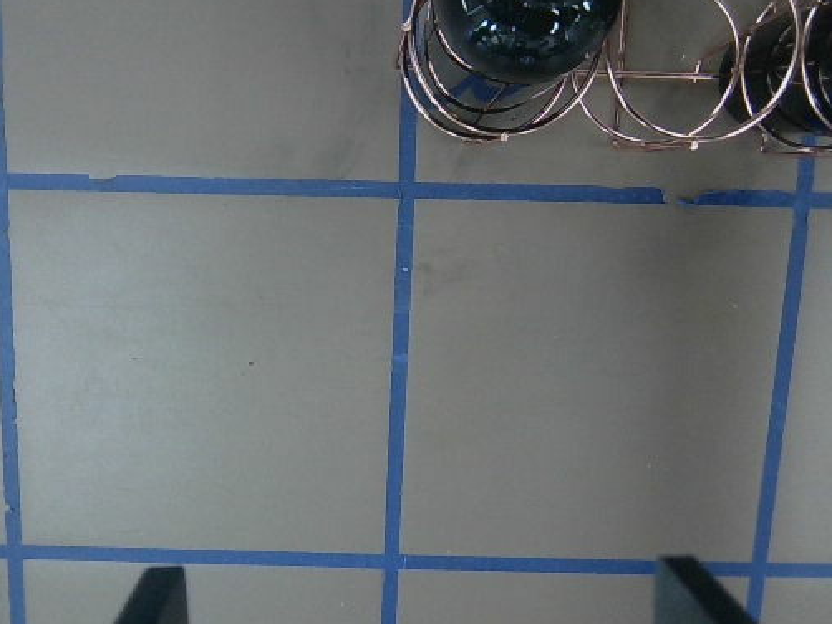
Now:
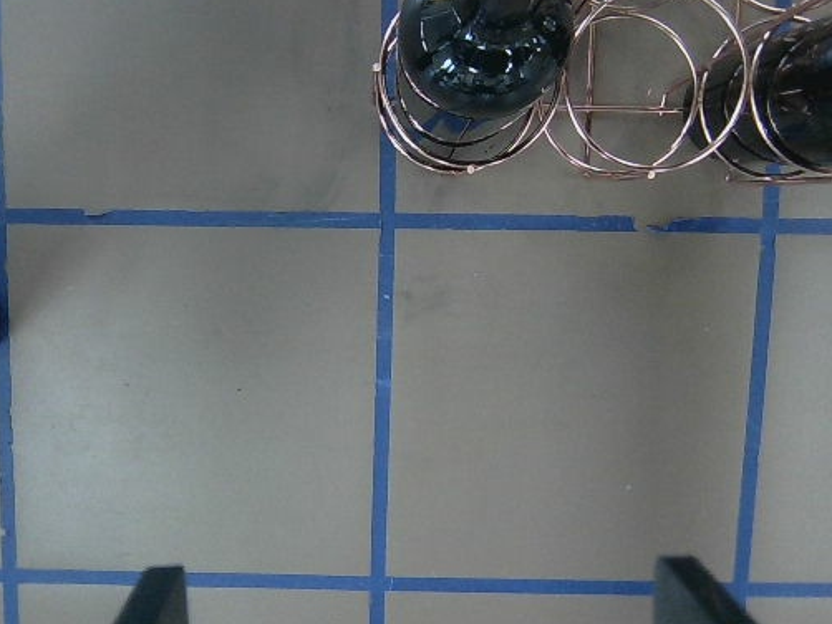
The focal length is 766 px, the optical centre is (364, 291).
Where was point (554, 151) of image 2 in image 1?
[587, 119]
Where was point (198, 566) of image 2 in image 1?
[208, 543]
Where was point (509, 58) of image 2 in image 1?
[556, 18]
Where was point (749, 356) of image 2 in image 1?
[778, 334]
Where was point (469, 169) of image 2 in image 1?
[501, 137]
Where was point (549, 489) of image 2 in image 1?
[568, 467]
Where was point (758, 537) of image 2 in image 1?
[779, 517]
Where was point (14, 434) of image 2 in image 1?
[17, 408]
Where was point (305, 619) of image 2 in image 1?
[317, 597]
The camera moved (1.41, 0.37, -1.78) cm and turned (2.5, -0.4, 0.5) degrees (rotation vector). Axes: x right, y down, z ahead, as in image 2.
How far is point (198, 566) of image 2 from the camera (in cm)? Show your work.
Match in image 1: (208, 543)
Lens distortion: small
Without the rotation = (208, 543) rotated by (-2.5, 0.4, -0.5) degrees = (214, 582)
Shift in x = 214 - 198 = 16 px
Pixels from centre = 214 - 364 = -150 px
Depth = (focal length · move right - pixels from centre · move ahead) / shift = (766 · 1.41 - (-150) · (-1.78)) / 16 = (1080.06 - 267) / 16 = 813.06 / 16 = 50.8 cm
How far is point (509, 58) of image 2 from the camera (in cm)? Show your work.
Match in image 1: (556, 18)
Lens distortion: small
Without the rotation = (556, 18) rotated by (-2.5, 0.4, -0.5) degrees = (557, 53)
Shift in x = 557 - 509 = 48 px
Pixels from centre = 557 - 364 = 193 px
Depth = (focal length · move right - pixels from centre · move ahead) / shift = (766 · 1.41 - 193 · (-1.78)) / 48 = (1080.06 - (-343.54)) / 48 = 1423.6 / 48 = 29.7 cm
